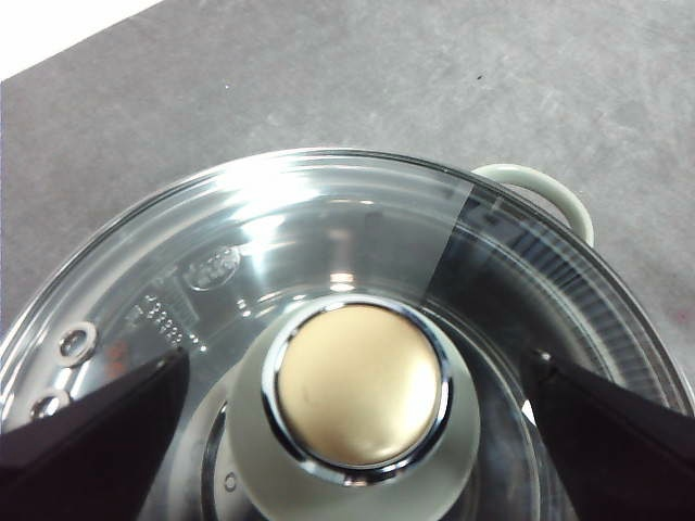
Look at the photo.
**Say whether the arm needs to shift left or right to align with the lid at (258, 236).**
Left.

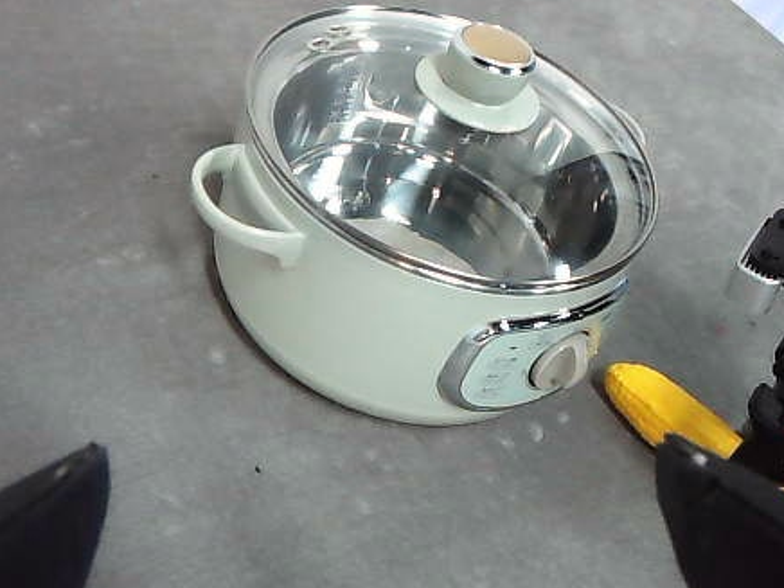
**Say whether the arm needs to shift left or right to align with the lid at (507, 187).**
Right.

